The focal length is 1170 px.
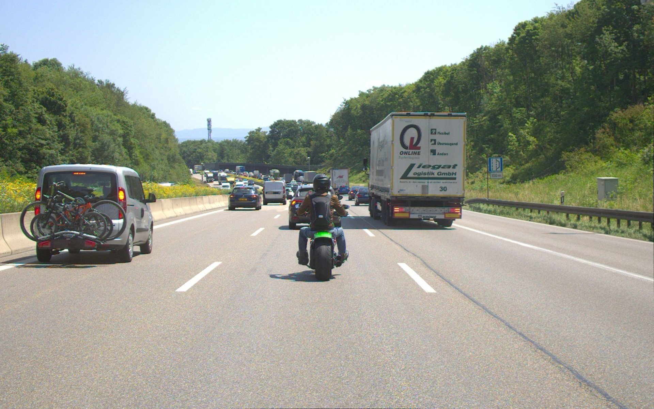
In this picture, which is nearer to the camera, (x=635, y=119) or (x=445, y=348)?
(x=445, y=348)

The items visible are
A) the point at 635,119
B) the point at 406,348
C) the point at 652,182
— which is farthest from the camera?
the point at 635,119

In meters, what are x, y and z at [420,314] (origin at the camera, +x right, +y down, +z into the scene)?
(1.13, 1.34, 13.86)

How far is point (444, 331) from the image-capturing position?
1198 centimetres

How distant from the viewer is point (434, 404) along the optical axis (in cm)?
807

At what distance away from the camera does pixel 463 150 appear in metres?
39.3

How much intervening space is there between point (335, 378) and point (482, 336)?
2916mm

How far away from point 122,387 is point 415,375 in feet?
7.57

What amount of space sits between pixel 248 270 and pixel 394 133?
25907mm

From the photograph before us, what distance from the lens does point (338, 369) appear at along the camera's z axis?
9.55m

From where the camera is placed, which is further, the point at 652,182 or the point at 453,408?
the point at 652,182

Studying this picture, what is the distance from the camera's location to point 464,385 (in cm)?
876

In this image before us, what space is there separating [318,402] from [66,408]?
1.70 metres

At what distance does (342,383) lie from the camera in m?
8.81

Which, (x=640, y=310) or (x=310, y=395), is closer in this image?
(x=310, y=395)

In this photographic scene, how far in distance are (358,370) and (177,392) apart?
1706mm

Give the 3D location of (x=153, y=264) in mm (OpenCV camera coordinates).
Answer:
(-3126, 1160, 21314)

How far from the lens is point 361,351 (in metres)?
10.7

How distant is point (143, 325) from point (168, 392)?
158 inches

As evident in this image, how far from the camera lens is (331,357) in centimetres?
1019

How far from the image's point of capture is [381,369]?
9552 millimetres

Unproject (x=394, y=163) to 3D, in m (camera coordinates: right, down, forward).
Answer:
(2.63, -1.38, 44.01)

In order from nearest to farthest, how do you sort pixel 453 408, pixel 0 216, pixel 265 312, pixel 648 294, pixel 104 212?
pixel 453 408 → pixel 265 312 → pixel 648 294 → pixel 104 212 → pixel 0 216
